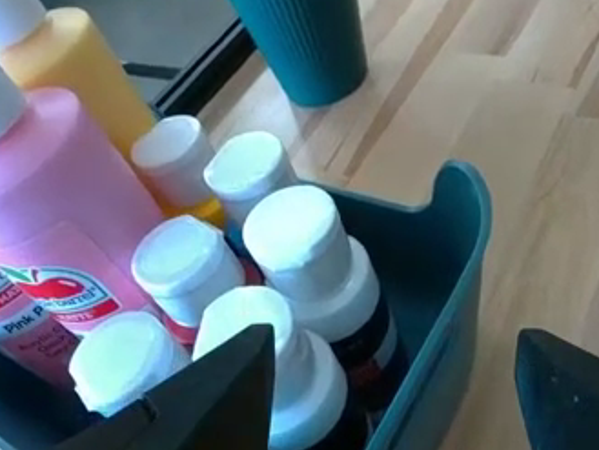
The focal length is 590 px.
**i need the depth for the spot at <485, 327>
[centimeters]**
About 23.4 cm.

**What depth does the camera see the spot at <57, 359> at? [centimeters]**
23.0 cm or so.

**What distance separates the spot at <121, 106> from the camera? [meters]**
It's roughly 0.219 m from the lens.

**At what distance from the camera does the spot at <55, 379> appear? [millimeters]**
Maybe 239 mm.

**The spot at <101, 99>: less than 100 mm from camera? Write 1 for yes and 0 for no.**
0

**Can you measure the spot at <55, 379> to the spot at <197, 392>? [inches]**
Straight line: 7.3 in.

